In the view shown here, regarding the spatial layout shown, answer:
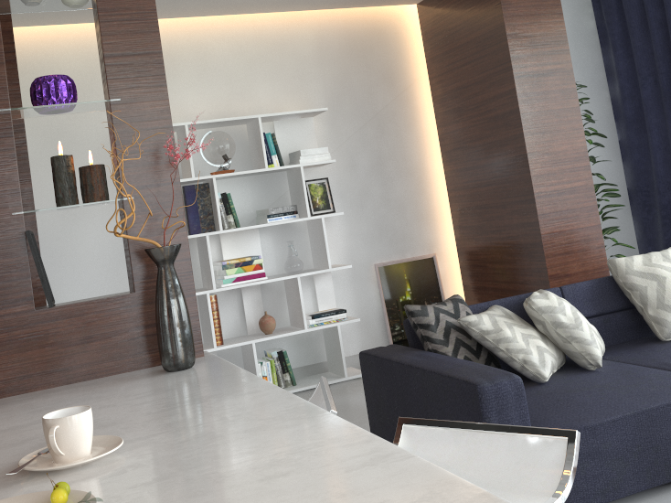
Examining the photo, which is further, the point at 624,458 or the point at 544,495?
the point at 624,458

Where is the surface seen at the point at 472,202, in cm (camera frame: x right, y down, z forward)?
(95, -34, 568)

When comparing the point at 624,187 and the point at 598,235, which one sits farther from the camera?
the point at 624,187

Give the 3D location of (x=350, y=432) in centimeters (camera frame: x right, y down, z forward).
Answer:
(2, 30, 140)

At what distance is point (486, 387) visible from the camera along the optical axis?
2.74 metres

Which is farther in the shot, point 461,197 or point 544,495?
point 461,197

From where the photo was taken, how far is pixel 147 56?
237 cm

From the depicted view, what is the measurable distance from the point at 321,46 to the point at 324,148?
2.74 feet

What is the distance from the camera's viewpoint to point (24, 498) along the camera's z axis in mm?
1246

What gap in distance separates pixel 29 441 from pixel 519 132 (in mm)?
3940

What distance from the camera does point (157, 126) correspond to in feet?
7.81

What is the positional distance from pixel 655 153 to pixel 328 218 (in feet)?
8.42

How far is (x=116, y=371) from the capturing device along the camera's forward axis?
2338 millimetres

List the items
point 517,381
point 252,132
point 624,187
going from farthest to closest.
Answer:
point 624,187 > point 252,132 > point 517,381

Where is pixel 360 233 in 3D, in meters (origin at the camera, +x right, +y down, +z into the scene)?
(0.18, -0.13, 5.84)

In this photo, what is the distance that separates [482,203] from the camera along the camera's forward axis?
556 cm

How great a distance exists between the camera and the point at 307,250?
18.7 feet

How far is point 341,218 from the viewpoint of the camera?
5792mm

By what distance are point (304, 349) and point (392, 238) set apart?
3.36 feet

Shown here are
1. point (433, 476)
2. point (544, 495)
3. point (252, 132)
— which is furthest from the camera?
point (252, 132)

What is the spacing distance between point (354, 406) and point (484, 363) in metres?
1.45

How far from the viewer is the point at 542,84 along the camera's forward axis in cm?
504

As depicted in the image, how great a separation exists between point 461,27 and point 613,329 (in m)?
2.41
